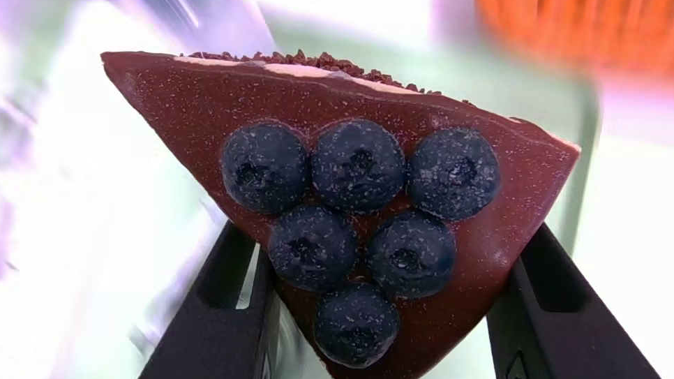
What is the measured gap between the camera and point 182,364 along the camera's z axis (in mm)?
73

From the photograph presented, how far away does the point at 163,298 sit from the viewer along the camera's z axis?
0.280 m

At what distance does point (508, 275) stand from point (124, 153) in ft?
0.919

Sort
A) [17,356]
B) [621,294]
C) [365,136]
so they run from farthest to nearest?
1. [17,356]
2. [621,294]
3. [365,136]

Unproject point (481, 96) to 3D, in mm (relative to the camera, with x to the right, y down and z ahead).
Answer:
(86, -56, 272)

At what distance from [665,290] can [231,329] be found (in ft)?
0.834

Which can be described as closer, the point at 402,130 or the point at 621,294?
the point at 402,130

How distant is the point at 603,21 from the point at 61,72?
1.185 feet

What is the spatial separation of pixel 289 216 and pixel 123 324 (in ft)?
0.803

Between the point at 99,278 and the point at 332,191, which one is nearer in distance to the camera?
the point at 332,191

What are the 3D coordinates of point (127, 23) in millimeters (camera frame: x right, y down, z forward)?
(-152, -120, 328)

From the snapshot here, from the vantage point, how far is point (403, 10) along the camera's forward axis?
297 millimetres

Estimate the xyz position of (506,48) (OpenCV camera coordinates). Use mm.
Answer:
(105, -87, 281)

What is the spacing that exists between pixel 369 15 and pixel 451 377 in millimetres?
228

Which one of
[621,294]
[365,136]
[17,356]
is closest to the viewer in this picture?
[365,136]

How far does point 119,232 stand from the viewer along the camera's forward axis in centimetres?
29.3

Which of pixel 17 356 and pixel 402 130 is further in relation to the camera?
pixel 17 356

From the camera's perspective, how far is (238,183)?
0.266ft

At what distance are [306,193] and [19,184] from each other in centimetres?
31.2

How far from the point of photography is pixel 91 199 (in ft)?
0.982

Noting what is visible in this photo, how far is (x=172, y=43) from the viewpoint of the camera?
0.316 m

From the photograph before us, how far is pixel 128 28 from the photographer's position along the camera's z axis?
32.6 centimetres

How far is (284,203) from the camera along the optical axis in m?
0.084
